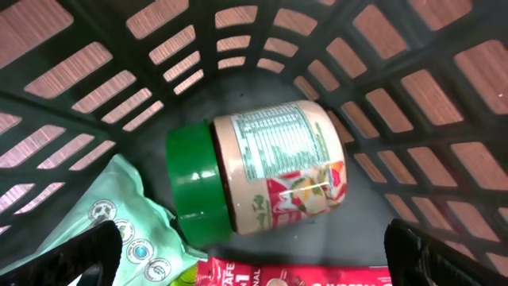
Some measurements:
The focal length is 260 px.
> What's the image-vertical offset of the green-lidded jar @ (262, 179) from the gripper's line in the wrist camera?
up: 0.9 cm
> Tell me how much farther the gripper must advance to line up with the green-lidded jar @ (262, 179).
approximately 2.3 cm
> Where does the green-lidded jar @ (262, 179) sit laterally compared with the fingertips?
right: 0.4 cm
